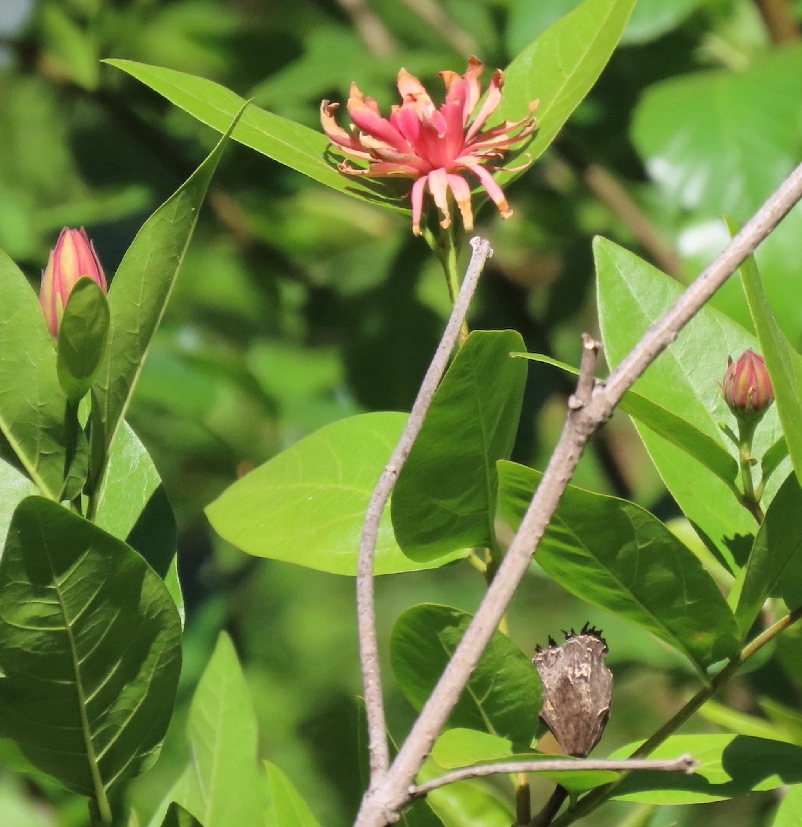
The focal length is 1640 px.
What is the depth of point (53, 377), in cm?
39.3
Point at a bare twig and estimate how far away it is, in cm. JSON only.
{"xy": [381, 501], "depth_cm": 37.3}
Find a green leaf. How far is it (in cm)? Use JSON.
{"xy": [143, 302], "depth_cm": 39.6}
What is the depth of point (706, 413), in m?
0.428
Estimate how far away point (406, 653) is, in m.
0.388
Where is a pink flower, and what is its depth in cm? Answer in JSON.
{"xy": [430, 139], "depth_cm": 42.9}
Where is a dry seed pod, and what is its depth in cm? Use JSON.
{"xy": [575, 689], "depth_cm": 38.9}
